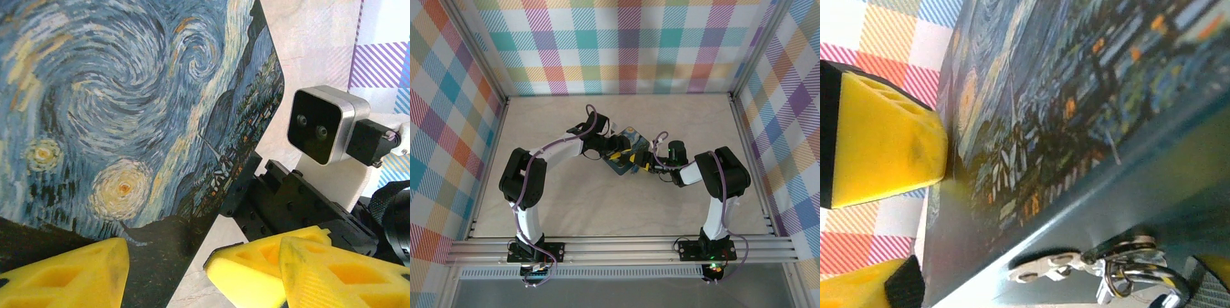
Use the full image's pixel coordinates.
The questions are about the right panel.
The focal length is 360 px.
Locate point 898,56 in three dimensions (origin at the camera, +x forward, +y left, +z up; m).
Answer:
(0.682, 0.237, 0.185)

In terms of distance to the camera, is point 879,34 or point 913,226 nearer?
point 879,34

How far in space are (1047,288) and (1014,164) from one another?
5.1 centimetres

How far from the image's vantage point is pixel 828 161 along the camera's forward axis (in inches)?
6.11

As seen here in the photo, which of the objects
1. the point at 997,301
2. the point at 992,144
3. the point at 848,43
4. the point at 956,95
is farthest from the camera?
the point at 848,43

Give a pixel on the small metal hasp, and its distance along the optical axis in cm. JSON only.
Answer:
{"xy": [1049, 265], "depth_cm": 7.9}

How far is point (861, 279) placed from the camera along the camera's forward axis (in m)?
0.08

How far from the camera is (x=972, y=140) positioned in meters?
0.11

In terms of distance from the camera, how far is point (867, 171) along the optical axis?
0.477 feet

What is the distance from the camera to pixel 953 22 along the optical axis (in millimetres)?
701

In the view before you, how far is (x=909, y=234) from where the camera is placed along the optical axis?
0.77 m

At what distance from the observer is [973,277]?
91 millimetres

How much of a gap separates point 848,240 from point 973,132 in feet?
2.36

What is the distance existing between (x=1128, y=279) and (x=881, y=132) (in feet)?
0.35

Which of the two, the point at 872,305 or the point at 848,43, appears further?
the point at 848,43

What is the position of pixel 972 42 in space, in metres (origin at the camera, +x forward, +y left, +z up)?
(0.136, 0.020, 0.043)

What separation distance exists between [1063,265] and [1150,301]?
6.7cm

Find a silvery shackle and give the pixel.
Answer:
(1165, 284)

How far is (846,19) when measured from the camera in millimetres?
640
